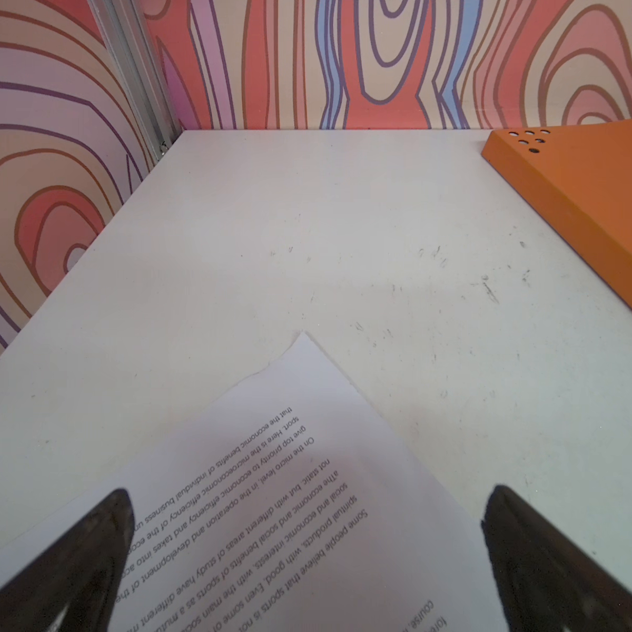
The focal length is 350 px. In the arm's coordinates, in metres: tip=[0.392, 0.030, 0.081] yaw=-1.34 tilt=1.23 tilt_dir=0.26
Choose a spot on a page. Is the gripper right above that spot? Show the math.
Page: at (297, 525)
Where the gripper would land: (316, 569)
Offset right in the picture ~ -0.007 m
Offset up in the picture ~ 0.015 m
Picture right, in the arm's axes = (cos(yaw), sin(yaw)) = (cos(-1.34), sin(-1.34)) = (0.229, -0.973)
Picture up, in the arm's axes = (-sin(yaw), cos(yaw)) = (0.973, 0.229)
Move = offset right * picture right + offset up * picture up = -0.007 * (0.229, -0.973) + 0.015 * (0.973, 0.229) = (0.013, 0.010) m
New position = tip + move = (0.392, 0.030) + (0.013, 0.010) = (0.405, 0.040) m
Distance to move = sqrt(0.013**2 + 0.010**2) = 0.016 m
Lined up (within 0.02 m)? 0.016 < 0.02, so yes
